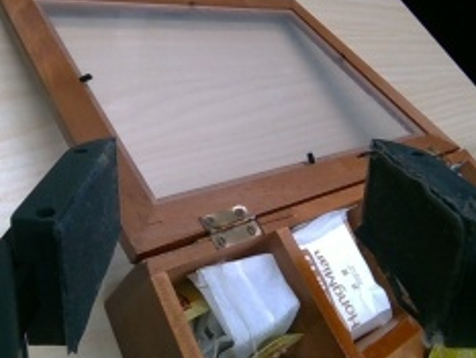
For the hinge, the width is 15 mm.
As the crow flies, the hinge at (231, 226) to the lid at (244, 109) is 141 mm.
